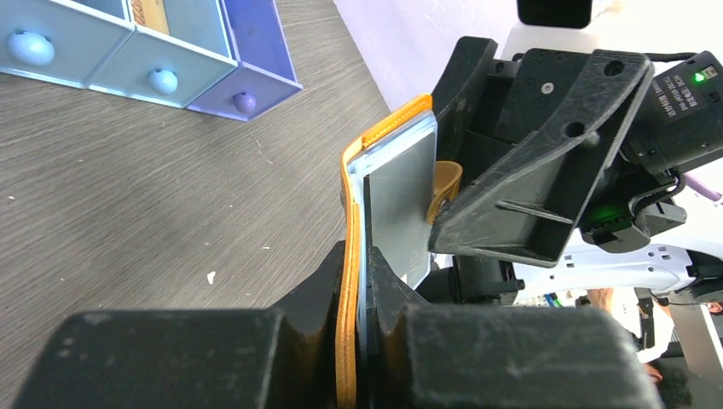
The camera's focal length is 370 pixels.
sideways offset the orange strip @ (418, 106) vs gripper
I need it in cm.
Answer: right by 2.7 centimetres
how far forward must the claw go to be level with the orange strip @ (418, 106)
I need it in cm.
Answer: about 4.8 centimetres
